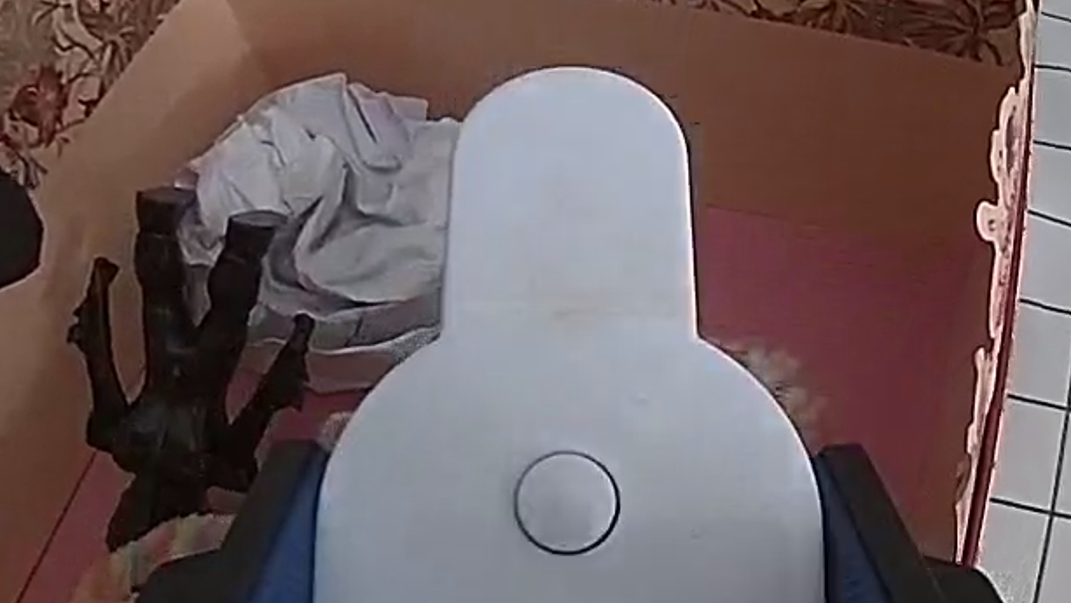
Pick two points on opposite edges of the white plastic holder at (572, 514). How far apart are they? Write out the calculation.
Real size ≈ 4.6 cm
Edge pixels: (353, 415), (797, 434)
Size in the image = √((797 − 353)² + (434 − 415)²) = 444 px
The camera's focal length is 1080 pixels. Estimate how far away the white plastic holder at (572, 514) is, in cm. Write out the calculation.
Distance = focal length × real size / size in the image = 1080 × 4.6 / 444 = 11.2 cm
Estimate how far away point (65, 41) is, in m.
0.247
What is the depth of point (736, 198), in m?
0.293
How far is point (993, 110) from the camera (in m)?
0.236
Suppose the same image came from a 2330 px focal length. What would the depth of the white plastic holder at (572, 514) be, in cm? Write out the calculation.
Distance = focal length × real size / size in the image = 2330 × 4.6 / 444 = 24.1 cm
